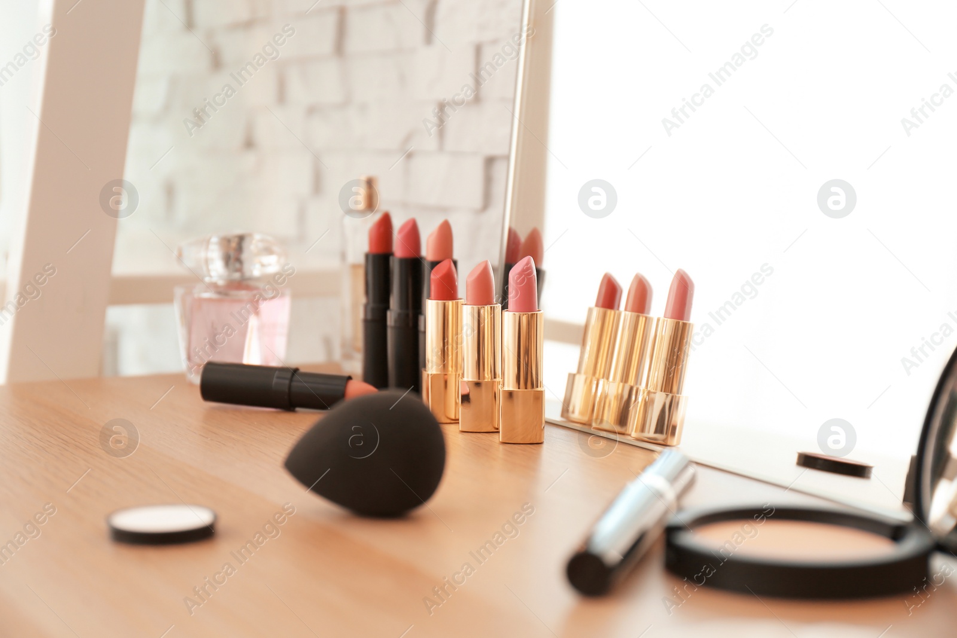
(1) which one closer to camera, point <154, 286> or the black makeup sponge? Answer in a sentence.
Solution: When point <154, 286> and the black makeup sponge are compared by distance to the camera, the closer is the black makeup sponge.
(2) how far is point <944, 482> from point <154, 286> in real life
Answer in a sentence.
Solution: Measured point to point, point <154, 286> and point <944, 482> are 451 mm apart.
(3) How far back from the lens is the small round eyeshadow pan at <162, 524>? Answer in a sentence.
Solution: The range from the camera to the small round eyeshadow pan at <162, 524> is 432 mm.
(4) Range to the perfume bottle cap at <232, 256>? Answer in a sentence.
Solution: Measured from the camera, the perfume bottle cap at <232, 256> is 652 mm away.
